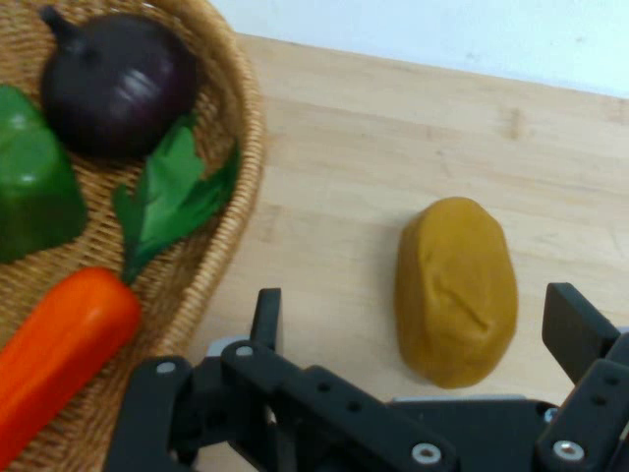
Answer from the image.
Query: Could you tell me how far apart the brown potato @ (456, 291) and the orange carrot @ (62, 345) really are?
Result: approx. 7.1 inches
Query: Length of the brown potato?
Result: approx. 3.8 inches
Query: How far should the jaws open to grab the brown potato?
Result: approx. 2.5 inches
